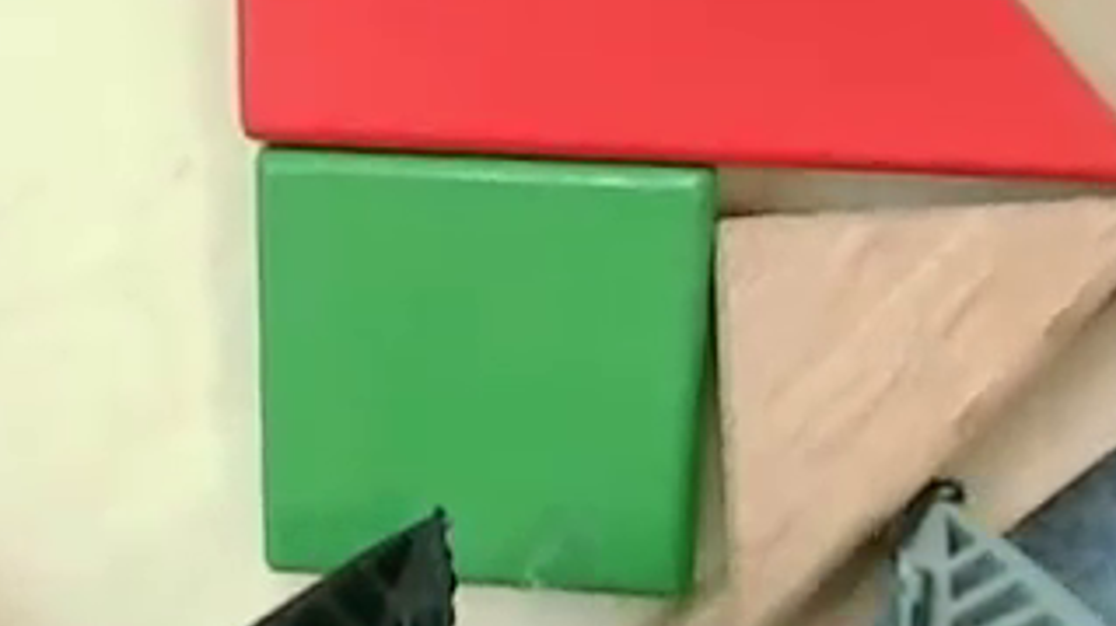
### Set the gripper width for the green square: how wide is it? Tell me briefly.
The estimated width of the green square is 1.4 inches.

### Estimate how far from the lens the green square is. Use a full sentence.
By my estimate, the green square is 4.9 inches from the camera.

